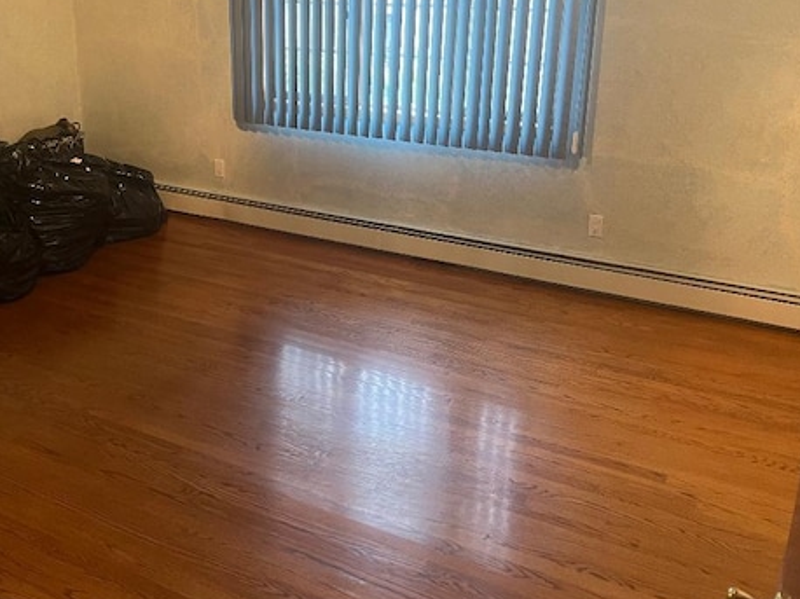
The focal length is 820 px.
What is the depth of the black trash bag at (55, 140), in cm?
475.4
